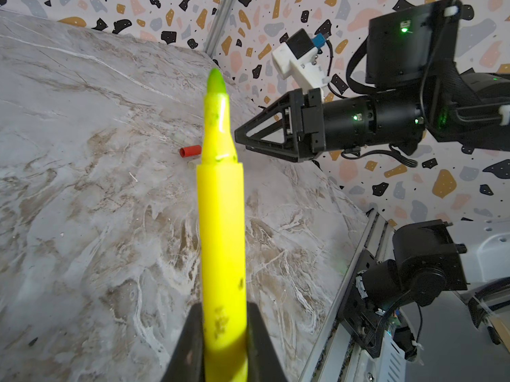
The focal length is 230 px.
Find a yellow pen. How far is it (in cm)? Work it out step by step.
Location: (219, 171)
Edge pixels: (199, 226), (244, 225)
Size in pixels = sqrt((244 - 199)^2 + (226 - 225)^2) = 45 px
Real size: about 1.3 cm
Distance = focal length * real size / size in pixels = 230 * 1.3 / 45 = 6.6 cm
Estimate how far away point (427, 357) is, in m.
0.382
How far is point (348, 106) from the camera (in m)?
0.261
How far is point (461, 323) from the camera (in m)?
0.498
